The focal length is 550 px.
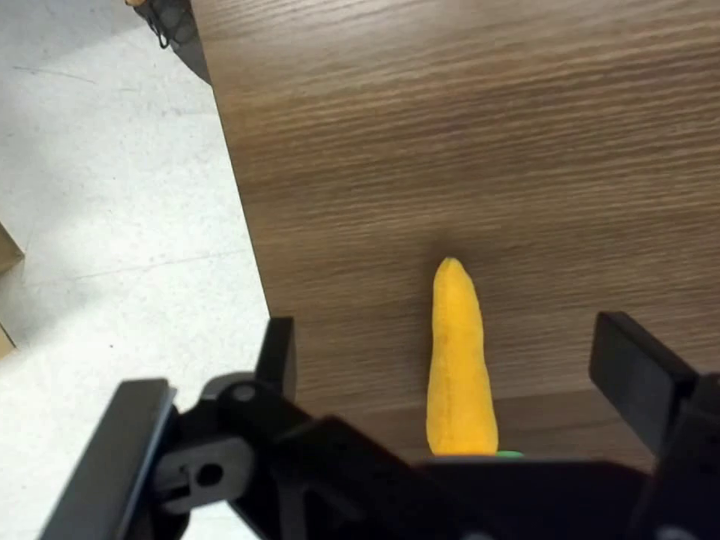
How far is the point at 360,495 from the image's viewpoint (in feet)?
0.260

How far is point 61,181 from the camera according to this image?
105.6cm

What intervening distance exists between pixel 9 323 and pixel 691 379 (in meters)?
1.338

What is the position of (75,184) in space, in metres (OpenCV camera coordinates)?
(-0.549, -0.164, 1.055)

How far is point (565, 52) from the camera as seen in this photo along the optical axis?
10.26 inches

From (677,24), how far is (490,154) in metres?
0.098

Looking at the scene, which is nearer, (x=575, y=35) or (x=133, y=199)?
(x=575, y=35)

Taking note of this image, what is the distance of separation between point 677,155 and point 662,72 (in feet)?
0.133

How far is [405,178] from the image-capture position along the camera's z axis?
11.36 inches

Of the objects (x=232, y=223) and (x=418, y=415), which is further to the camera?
(x=232, y=223)

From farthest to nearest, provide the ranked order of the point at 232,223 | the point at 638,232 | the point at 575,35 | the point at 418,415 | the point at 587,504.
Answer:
the point at 232,223
the point at 418,415
the point at 638,232
the point at 575,35
the point at 587,504

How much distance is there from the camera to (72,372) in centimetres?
119.4

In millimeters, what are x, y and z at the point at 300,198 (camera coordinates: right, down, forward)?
(-32, -39, 298)

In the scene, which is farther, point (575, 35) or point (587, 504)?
point (575, 35)

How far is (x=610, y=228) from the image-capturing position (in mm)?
286

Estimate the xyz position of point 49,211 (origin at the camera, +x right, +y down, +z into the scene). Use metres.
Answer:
(-0.614, -0.115, 1.080)

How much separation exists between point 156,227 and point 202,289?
150 millimetres

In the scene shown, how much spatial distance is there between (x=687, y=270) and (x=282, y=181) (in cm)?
21.8

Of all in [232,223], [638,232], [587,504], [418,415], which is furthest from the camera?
[232,223]

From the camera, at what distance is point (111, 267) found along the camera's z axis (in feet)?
3.616

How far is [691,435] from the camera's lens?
93mm

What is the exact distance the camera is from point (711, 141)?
10.51 inches

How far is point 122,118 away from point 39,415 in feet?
2.354
